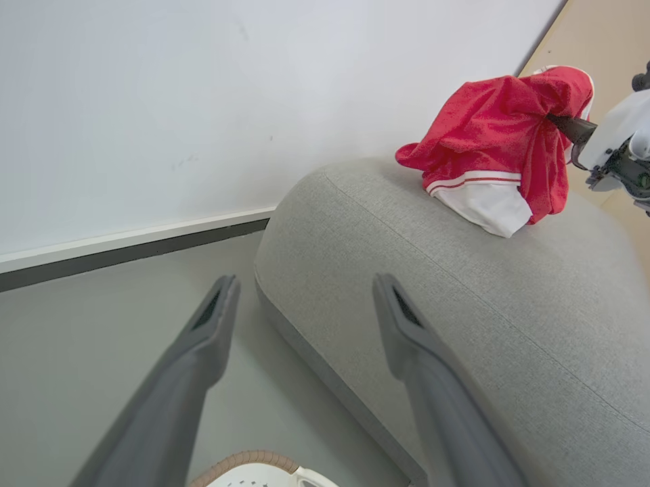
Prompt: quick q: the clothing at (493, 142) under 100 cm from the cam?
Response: Yep.

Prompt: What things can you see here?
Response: Red and white cloth, grey upholstered seat, gripper fingers, part of a basket, wall, floor

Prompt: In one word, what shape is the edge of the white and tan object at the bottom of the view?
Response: Curved

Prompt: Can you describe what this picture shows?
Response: A robot gripper holds a red and white piece of fabric over a grey upholstered seat beside a white wall, with another gripper's two grey fingers in the foreground.

